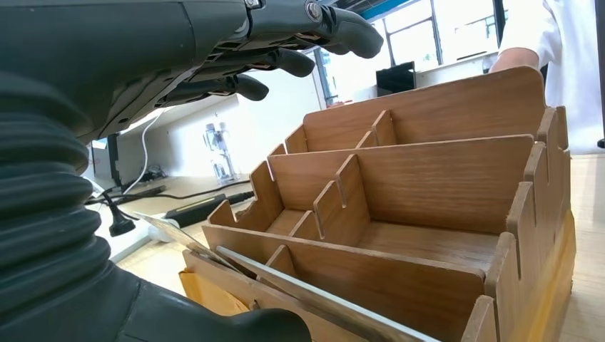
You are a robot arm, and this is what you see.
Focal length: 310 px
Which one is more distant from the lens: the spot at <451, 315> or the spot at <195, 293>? The spot at <195, 293>
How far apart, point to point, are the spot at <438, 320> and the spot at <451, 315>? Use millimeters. 7 mm
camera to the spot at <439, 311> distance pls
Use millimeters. 111 mm
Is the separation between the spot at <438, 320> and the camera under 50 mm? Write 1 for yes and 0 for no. 0
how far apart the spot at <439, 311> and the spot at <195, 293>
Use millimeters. 170 mm
